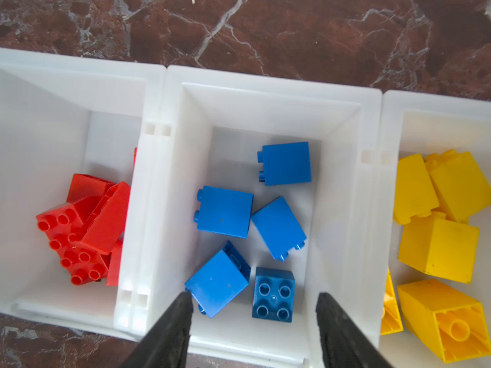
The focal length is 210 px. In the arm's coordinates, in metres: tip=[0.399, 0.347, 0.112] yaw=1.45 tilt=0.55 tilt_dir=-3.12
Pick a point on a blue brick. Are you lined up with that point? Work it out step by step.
Blue brick: pixel (220, 280)
Going straight down, the gripper lands at: (259, 248)
Offset right in the image ≈ -0.027 m
Offset up in the image ≈ -0.014 m
Image right, in the arm's axes = (cos(yaw), sin(yaw)) = (cos(1.45), sin(1.45)) = (0.121, 0.993)
Image up, in the arm's axes = (-sin(yaw), cos(yaw)) = (-0.993, 0.121)
Move = offset right * image right + offset up * image up = -0.027 * (0.121, 0.993) + (-0.014) * (-0.993, 0.121) = (0.011, -0.029) m
Goal = tip + move = (0.399, 0.347) + (0.011, -0.029) = (0.410, 0.318) m
Length of the move = sqrt(0.011^2 + (-0.029)^2) = 0.031 m
Lined up (within 0.02 m)? 0.031 >= 0.02, so no
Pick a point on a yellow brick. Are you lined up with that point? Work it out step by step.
Yellow brick: pixel (438, 244)
Going straight down, the gripper lands at: (259, 248)
Offset right in the image ≈ 0.131 m
Offset up in the image ≈ 0.012 m
Image right, in the arm's axes = (cos(yaw), sin(yaw)) = (cos(1.45), sin(1.45)) = (0.121, 0.993)
Image up, in the arm's axes = (-sin(yaw), cos(yaw)) = (-0.993, 0.121)
Move = offset right * image right + offset up * image up = 0.131 * (0.121, 0.993) + 0.012 * (-0.993, 0.121) = (0.004, 0.132) m
Goal = tip + move = (0.399, 0.347) + (0.004, 0.132) = (0.403, 0.479) m
Length of the move = sqrt(0.004^2 + 0.132^2) = 0.132 m
Lined up (within 0.02 m)? 0.132 >= 0.02, so no
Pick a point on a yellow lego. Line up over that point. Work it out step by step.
Yellow lego: pixel (444, 318)
Going straight down, the gripper lands at: (259, 248)
Offset right in the image ≈ 0.128 m
Offset up in the image ≈ -0.035 m
Image right, in the arm's axes = (cos(yaw), sin(yaw)) = (cos(1.45), sin(1.45)) = (0.121, 0.993)
Image up, in the arm's axes = (-sin(yaw), cos(yaw)) = (-0.993, 0.121)
Move = offset right * image right + offset up * image up = 0.128 * (0.121, 0.993) + (-0.035) * (-0.993, 0.121) = (0.050, 0.123) m
Goal = tip + move = (0.399, 0.347) + (0.050, 0.123) = (0.449, 0.470) m
Length of the move = sqrt(0.050^2 + 0.123^2) = 0.133 m
Already lined up (within 0.02 m)? 0.133 >= 0.02, so no
